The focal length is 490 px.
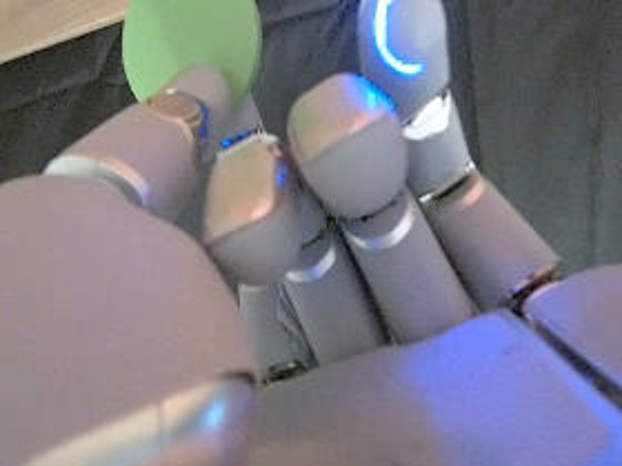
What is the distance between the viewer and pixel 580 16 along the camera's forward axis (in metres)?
0.488

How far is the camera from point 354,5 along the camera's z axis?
52.1 cm

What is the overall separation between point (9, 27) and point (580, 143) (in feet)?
1.970

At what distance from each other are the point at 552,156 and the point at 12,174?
0.634 metres

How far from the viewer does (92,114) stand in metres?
0.584

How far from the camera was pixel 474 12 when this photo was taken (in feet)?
1.640

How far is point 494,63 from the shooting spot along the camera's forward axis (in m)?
0.501

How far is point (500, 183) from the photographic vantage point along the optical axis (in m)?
0.505

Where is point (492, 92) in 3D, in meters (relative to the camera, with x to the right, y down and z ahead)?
(0.181, -0.130, 0.503)

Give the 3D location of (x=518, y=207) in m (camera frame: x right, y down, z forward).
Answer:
(0.208, -0.024, 0.504)

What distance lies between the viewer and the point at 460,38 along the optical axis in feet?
1.653

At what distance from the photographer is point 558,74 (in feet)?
1.621

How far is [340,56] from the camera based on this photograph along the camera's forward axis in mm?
526

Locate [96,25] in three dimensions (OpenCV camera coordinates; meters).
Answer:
(-0.245, -0.218, 0.554)
